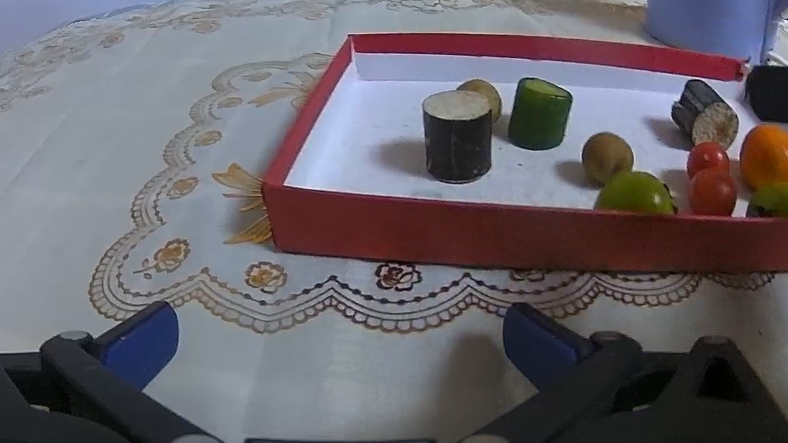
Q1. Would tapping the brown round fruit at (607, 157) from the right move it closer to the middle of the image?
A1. yes

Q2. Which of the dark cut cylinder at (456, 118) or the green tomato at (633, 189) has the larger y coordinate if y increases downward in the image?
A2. the green tomato

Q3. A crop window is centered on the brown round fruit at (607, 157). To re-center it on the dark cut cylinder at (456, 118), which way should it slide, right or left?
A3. left

